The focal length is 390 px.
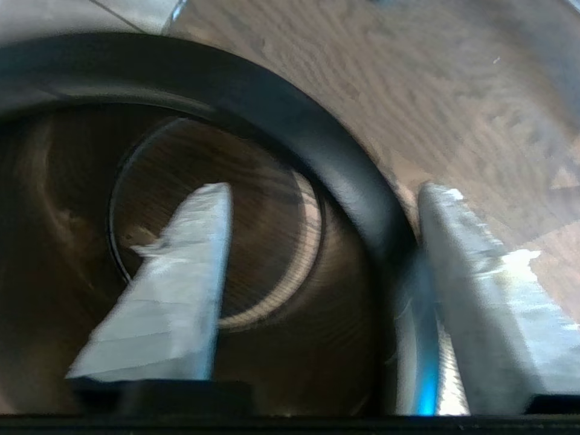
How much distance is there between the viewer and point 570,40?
540mm

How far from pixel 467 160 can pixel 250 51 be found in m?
0.342

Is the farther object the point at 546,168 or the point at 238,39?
the point at 546,168

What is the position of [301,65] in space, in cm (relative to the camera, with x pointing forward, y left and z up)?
(49.8, -1.4, 19.4)

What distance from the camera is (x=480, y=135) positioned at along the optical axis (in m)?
0.572

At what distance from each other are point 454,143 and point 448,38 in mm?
153

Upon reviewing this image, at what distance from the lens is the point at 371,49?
53.6 centimetres

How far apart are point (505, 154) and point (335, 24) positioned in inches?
12.46

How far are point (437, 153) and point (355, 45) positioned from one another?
187 mm

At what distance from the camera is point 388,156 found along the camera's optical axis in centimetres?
53.2

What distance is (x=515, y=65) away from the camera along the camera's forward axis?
0.570 m

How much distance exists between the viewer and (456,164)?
0.564m

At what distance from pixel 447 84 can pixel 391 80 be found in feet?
0.294

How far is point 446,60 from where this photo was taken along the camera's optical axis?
563mm

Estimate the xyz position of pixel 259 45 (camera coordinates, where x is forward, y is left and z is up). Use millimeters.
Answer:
(478, 38, 212)

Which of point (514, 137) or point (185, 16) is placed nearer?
point (185, 16)

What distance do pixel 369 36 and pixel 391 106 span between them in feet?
0.332

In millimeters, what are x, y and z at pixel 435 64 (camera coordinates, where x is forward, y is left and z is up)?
(559, -209, 219)

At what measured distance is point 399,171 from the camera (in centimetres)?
53.6

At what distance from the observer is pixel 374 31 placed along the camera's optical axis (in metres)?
0.538
